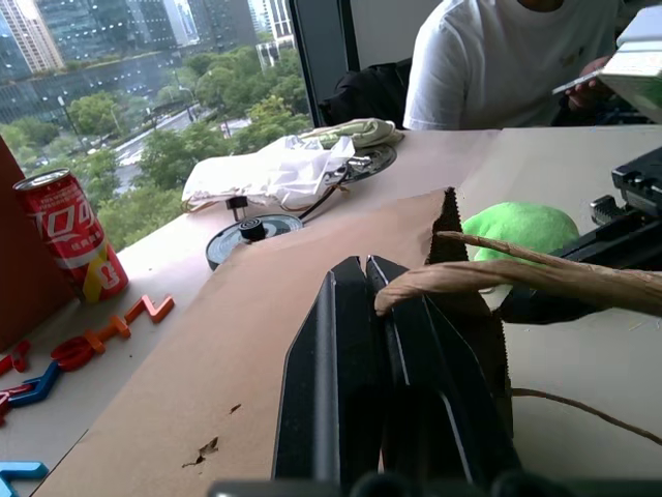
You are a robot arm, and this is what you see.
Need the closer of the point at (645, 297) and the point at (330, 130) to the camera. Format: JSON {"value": "point at (645, 297)"}
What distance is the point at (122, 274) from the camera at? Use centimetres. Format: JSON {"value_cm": 46.5}
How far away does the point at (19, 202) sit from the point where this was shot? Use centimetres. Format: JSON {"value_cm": 38.8}
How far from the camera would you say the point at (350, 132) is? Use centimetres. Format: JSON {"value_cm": 67.4}
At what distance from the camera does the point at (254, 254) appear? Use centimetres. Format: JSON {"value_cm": 24.8}
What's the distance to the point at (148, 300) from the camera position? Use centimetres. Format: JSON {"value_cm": 42.1}
